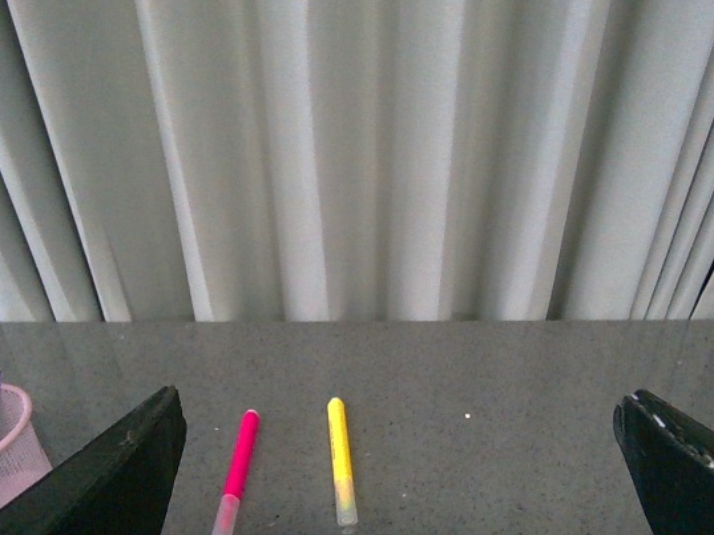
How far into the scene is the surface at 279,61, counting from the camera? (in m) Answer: Roughly 0.528 m
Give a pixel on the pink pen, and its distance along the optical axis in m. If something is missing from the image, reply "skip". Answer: 238,471, 0.434 m
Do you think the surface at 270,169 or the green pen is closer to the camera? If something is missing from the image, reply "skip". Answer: skip
